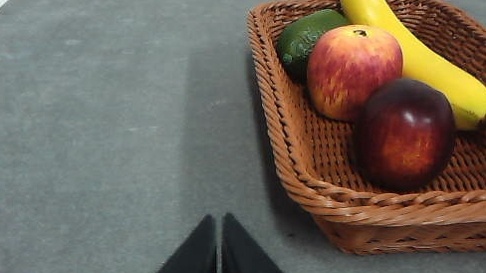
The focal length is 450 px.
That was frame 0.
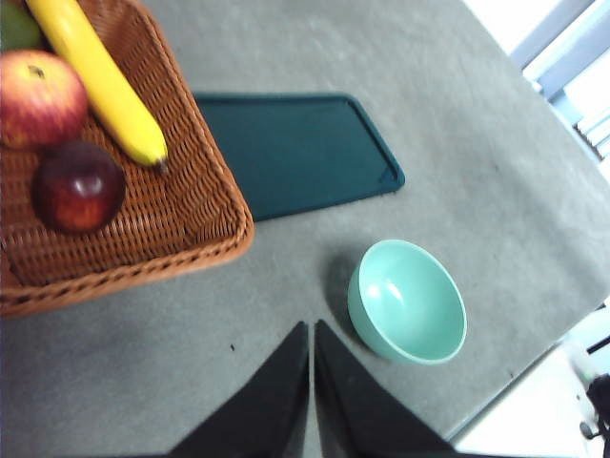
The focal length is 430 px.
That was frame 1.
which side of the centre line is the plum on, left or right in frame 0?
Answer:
Right
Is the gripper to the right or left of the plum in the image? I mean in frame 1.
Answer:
Right
